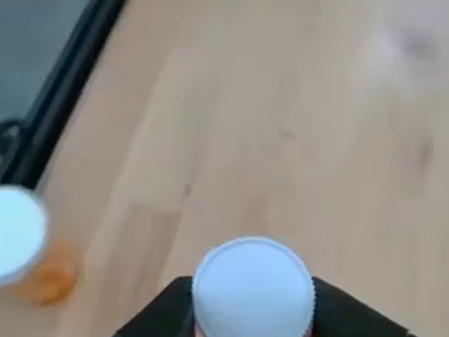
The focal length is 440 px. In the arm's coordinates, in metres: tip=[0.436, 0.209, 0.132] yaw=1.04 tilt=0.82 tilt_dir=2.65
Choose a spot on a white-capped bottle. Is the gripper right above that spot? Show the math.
White-capped bottle: at (253, 295)
Spot straight below the gripper: (243, 297)
Gap right in the picture ≈ 0.001 m
Gap up in the picture ≈ -0.004 m
Picture right, in the arm's axes = (cos(yaw), sin(yaw)) = (cos(1.04), sin(1.04)) = (0.506, 0.862)
Picture up, in the arm's axes = (-sin(yaw), cos(yaw)) = (-0.862, 0.506)
Move = gap right · picture right + gap up · picture up = 0.001 · (0.506, 0.862) + (-0.004) · (-0.862, 0.506) = (0.004, -0.001) m
Target = tip + move = (0.436, 0.209) + (0.004, -0.001) = (0.440, 0.208) m
Length of the move = √(0.004² + (-0.001)²) = 0.004 m
Lined up (within 0.02 m)? 0.004 < 0.02, so yes
